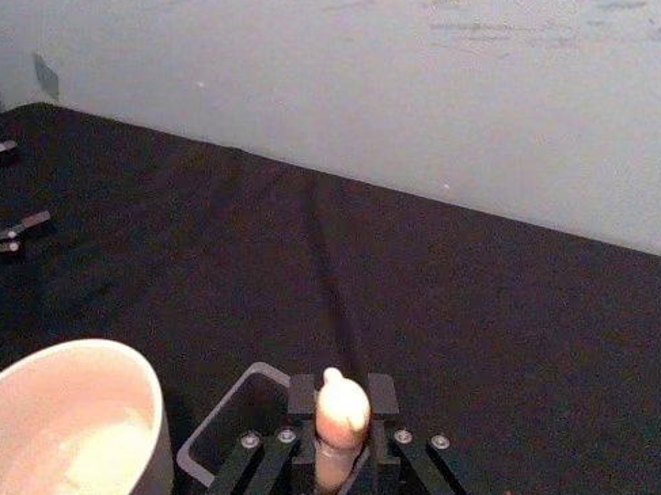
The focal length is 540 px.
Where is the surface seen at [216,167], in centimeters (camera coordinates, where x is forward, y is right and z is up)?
(57.6, -12.4, 8.8)

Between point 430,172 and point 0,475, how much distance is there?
385 millimetres

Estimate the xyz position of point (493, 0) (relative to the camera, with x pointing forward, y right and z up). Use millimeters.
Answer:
(349, 108, 164)

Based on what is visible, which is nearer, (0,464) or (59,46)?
(0,464)

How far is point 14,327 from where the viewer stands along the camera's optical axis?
444 millimetres

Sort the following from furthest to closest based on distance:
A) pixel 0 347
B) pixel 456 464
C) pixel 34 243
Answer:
pixel 34 243 → pixel 0 347 → pixel 456 464

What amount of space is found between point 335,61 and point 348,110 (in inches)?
1.84

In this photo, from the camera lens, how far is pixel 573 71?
13.84 inches

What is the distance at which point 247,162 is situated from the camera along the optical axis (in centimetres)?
57.3

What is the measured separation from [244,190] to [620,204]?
13.05 inches

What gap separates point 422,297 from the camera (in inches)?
15.75

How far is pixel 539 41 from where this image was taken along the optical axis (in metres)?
0.351

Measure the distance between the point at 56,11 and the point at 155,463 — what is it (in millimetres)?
590

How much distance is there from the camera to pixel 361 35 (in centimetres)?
42.2

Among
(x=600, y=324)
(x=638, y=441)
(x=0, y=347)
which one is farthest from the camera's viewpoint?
(x=0, y=347)

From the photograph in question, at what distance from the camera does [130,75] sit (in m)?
0.631

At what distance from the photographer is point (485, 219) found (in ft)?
1.481

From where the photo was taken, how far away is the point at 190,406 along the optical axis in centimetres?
36.3

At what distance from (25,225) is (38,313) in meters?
0.126

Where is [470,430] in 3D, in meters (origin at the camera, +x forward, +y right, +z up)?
(0.324, 0.083, -0.109)

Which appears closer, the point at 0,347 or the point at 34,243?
the point at 0,347

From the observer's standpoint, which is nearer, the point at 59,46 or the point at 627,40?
the point at 627,40

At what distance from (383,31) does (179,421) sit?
0.321m
